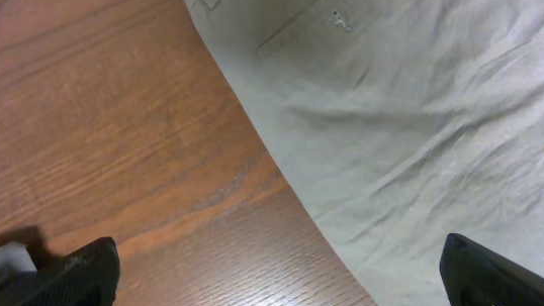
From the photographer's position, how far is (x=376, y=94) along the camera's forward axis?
0.253 metres

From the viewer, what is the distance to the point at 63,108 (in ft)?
0.972

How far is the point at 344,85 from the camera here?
0.257m

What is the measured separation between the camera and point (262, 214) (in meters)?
0.279

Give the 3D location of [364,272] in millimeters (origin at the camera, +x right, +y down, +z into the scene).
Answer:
(73, 94, 260)

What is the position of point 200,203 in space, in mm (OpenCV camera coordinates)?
(-61, 43, 284)

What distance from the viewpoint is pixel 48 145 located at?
11.67 inches

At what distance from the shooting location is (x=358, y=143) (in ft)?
0.838

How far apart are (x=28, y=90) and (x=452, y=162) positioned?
1.209ft

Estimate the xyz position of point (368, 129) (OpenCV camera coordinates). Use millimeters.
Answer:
(75, -18, 254)

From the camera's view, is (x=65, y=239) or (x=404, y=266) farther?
(x=65, y=239)

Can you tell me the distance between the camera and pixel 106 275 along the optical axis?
0.093 metres

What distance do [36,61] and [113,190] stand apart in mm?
140

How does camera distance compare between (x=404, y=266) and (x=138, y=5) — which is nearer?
(x=404, y=266)

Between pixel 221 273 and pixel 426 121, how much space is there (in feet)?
0.676

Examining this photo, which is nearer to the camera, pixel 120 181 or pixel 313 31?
pixel 313 31

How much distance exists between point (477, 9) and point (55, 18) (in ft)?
1.181

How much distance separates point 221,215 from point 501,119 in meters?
0.231

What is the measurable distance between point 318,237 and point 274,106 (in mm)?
114

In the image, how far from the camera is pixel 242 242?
280 mm

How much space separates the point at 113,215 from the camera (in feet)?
0.951
